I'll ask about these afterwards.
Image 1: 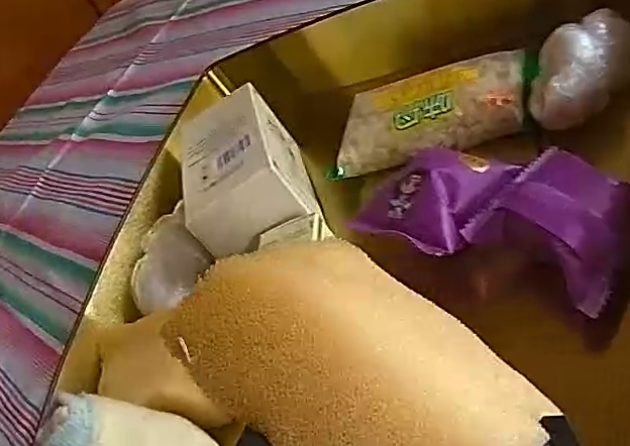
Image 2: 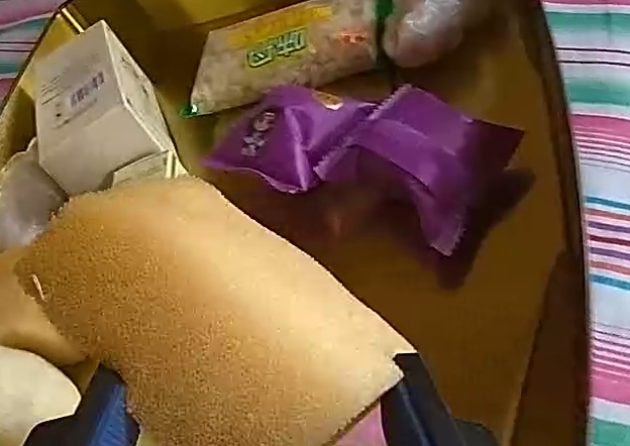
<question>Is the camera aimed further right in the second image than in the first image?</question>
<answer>yes</answer>
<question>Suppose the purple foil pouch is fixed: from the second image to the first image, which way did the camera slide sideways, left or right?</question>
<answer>left</answer>
